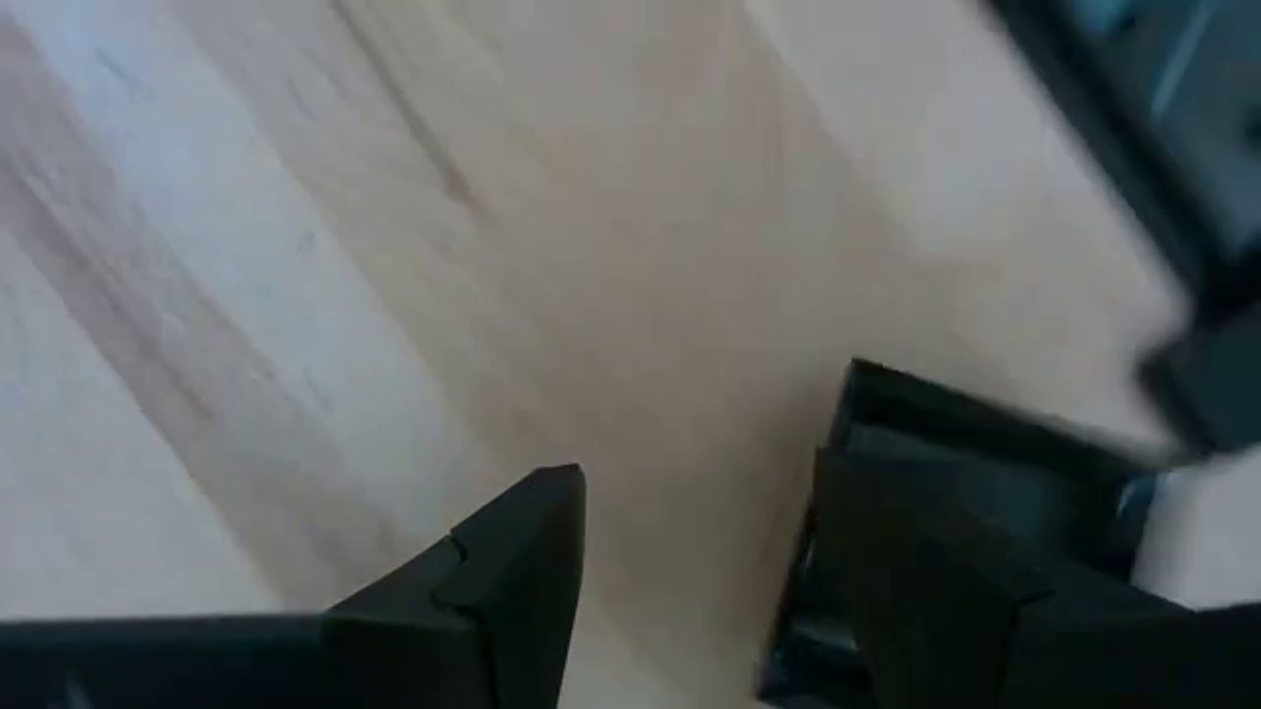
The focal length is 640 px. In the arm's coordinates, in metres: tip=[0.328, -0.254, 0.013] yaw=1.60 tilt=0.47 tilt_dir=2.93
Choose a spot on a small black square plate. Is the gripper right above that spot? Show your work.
Small black square plate: pixel (986, 438)
Going straight down, the gripper lands at: (678, 467)
Error right in the picture ≈ 0.061 m
Error up in the picture ≈ 0.005 m
Picture right, in the arm's axes = (cos(yaw), sin(yaw)) = (cos(1.60), sin(1.60)) = (-0.029, 1.000)
Picture up, in the arm's axes = (-sin(yaw), cos(yaw)) = (-1.000, -0.029)
Move = error right · picture right + error up · picture up = 0.061 · (-0.029, 1.000) + 0.005 · (-1.000, -0.029) = (-0.007, 0.061) m
New position = tip + move = (0.328, -0.254) + (-0.007, 0.061) = (0.321, -0.193) m
Length of the move = √((-0.007)² + 0.061²) = 0.061 m
Lined up (within 0.02 m)? 0.061 ≥ 0.02, so no
